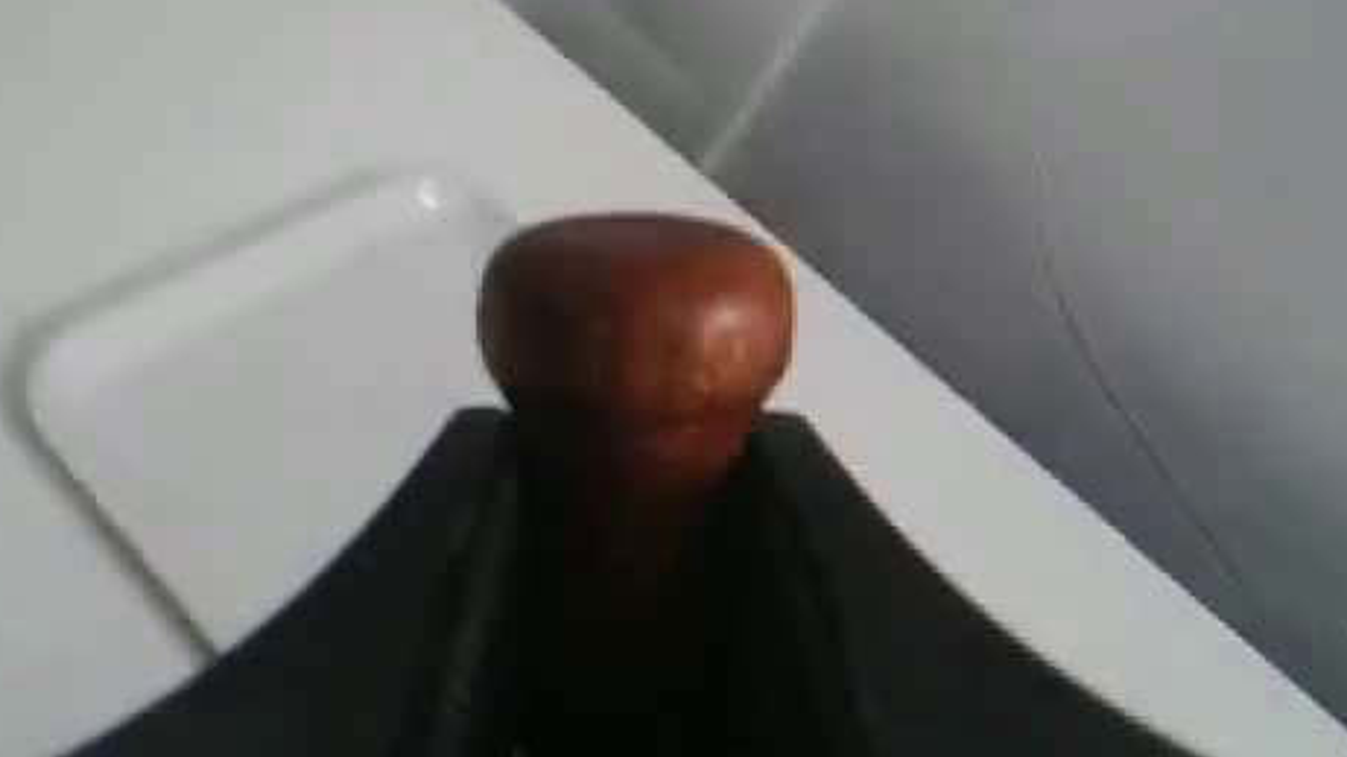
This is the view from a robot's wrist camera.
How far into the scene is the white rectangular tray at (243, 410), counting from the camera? around 461 millimeters
